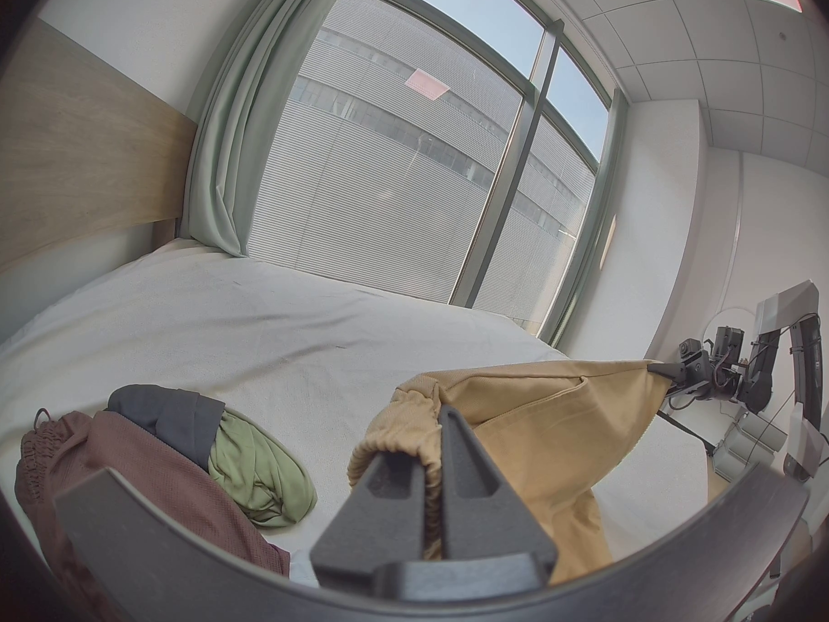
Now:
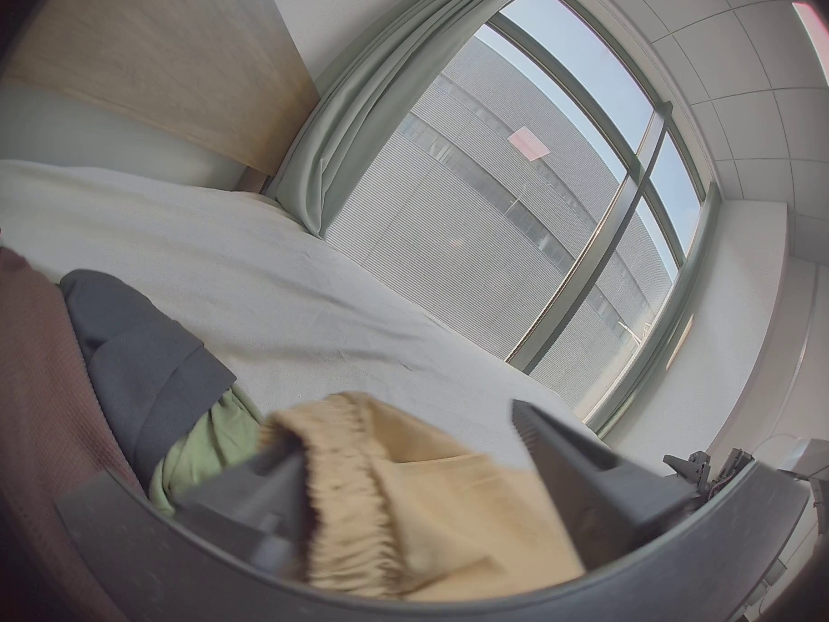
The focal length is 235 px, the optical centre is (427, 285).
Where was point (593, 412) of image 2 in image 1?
[544, 321]
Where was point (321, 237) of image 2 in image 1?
[243, 254]
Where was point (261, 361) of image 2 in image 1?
[234, 387]
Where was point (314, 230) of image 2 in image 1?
[234, 251]
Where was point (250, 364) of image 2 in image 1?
[229, 391]
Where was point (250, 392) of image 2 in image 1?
[236, 408]
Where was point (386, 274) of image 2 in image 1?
[315, 263]
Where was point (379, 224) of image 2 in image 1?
[292, 221]
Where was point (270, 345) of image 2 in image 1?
[236, 374]
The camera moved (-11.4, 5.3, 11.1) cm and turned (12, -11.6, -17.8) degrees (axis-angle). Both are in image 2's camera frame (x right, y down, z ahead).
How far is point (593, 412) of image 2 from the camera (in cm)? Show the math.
In image 1: (544, 321)
Lens distortion: too large to triangulate
Estimated depth ≈ 146.4 cm
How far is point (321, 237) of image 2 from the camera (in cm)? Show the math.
In image 1: (243, 254)
Lens distortion: too large to triangulate
Estimated depth ≈ 93.4 cm
